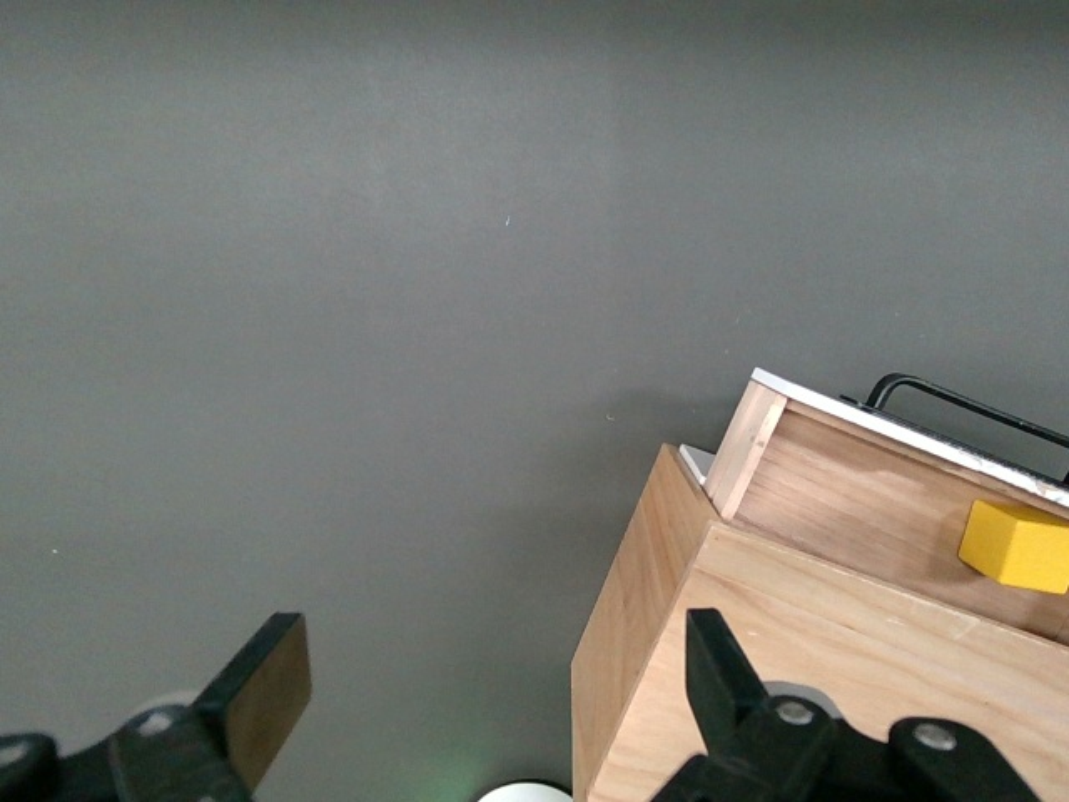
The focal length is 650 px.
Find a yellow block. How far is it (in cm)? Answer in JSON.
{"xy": [1014, 543], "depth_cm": 45.2}
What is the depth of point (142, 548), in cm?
66.6
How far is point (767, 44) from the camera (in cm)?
54.7
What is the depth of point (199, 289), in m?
0.609
